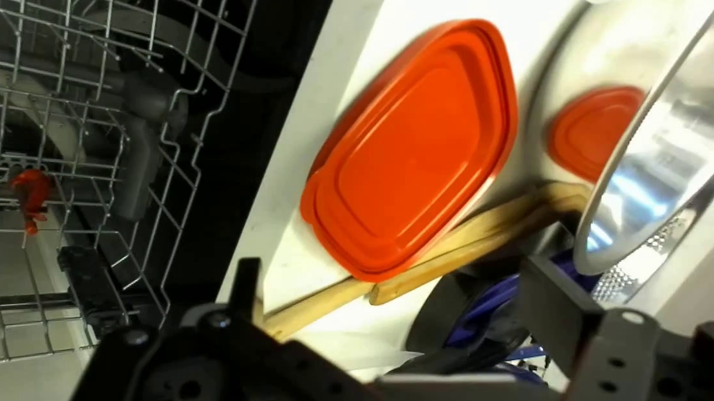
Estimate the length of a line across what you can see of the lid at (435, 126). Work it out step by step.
True size ≈ 15.9 cm
Edges: (329, 252), (504, 46)
Size in pixels = √((504 − 329)² + (252 − 46)²) = 270 px
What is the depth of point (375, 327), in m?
0.42
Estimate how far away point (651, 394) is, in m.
0.12
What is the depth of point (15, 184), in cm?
53.5
